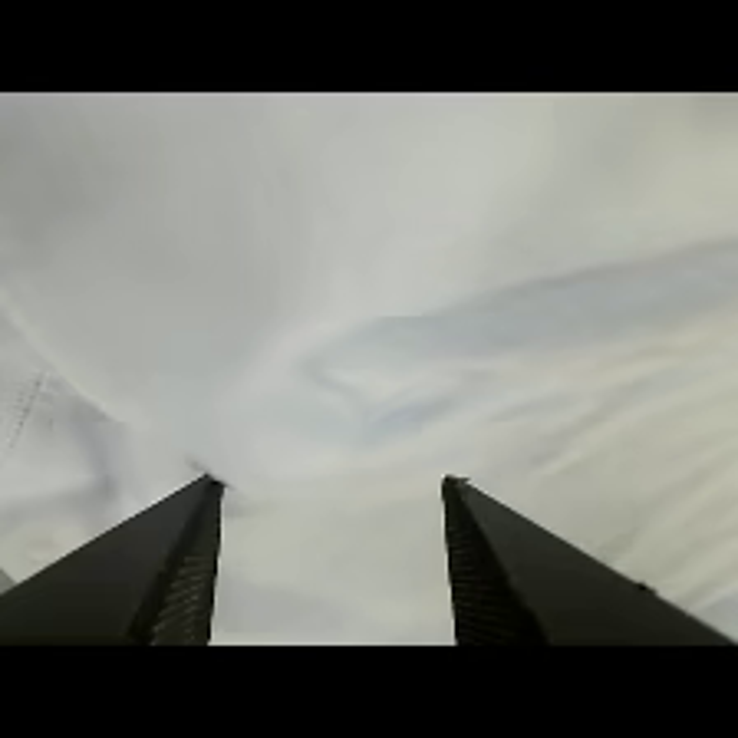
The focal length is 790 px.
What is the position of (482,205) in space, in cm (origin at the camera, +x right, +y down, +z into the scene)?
(3.4, -4.3, 19.5)

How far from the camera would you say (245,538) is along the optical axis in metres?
0.260

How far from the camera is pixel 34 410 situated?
20.3cm

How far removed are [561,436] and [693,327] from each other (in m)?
0.054

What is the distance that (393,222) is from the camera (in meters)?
0.192

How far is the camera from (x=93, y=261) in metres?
0.180

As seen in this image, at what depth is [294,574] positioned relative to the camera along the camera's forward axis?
0.281 meters

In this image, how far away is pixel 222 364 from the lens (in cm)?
20.8

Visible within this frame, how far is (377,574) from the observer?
11.52 inches

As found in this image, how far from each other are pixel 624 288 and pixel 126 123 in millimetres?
142

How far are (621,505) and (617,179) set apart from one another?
5.76 inches

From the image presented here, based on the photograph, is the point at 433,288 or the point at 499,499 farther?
the point at 499,499

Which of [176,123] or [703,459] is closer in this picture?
[176,123]

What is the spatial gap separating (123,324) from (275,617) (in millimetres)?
149

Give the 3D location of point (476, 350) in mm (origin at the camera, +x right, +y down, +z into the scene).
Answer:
(38, -9, 227)

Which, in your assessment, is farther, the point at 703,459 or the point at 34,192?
the point at 703,459

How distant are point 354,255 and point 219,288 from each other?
34mm

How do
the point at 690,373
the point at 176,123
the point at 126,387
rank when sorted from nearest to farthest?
1. the point at 176,123
2. the point at 126,387
3. the point at 690,373

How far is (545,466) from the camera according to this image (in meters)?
0.273

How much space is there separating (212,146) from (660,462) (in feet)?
0.665

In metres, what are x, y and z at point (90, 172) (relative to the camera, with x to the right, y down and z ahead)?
(-0.053, -0.044, 0.166)

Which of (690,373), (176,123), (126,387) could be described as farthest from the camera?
(690,373)

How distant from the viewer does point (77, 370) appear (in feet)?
0.649
